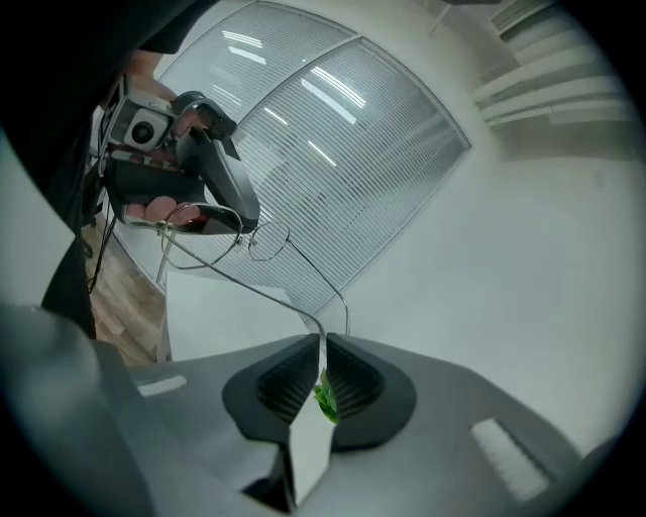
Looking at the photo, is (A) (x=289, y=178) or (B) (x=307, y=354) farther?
(A) (x=289, y=178)

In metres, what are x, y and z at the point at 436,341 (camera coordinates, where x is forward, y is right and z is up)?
(0.499, 0.470, -0.348)

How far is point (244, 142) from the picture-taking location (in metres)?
0.560

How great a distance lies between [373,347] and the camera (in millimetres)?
79

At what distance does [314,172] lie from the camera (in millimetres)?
649

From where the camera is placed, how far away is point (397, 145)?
625 mm

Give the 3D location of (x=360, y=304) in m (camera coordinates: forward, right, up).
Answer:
(0.769, 0.199, -0.245)

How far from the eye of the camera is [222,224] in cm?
10.9

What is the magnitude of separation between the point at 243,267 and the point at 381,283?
0.723 metres

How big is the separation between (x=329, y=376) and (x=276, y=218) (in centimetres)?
70.5

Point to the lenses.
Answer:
[218, 235]

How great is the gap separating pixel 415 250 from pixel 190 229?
2.710 feet

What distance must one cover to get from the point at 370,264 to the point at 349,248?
0.150 metres

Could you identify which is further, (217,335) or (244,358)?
(217,335)

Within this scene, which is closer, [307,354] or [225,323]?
[307,354]

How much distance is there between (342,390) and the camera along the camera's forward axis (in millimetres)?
80

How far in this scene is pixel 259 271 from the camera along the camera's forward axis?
2.547 ft

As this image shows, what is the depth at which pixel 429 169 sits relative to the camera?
0.672 meters
